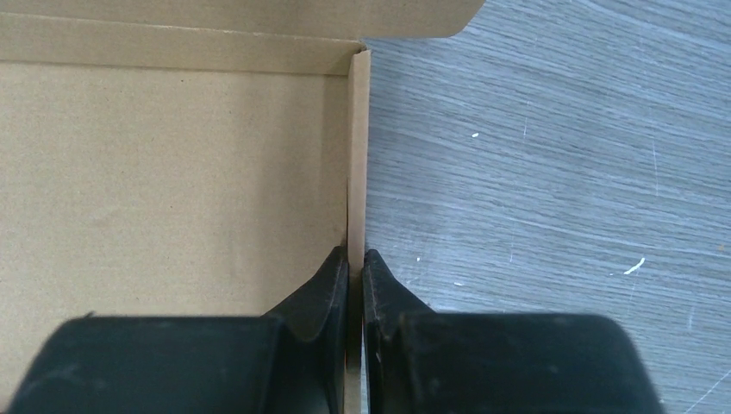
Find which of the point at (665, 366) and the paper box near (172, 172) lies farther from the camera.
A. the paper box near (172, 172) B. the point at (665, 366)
B

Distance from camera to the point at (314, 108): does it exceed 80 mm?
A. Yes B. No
A

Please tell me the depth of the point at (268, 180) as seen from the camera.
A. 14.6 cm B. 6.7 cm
A

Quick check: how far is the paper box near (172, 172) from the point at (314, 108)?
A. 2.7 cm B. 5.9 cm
B

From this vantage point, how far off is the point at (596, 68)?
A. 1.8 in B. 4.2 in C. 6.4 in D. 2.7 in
C

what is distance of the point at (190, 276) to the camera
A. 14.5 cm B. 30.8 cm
A

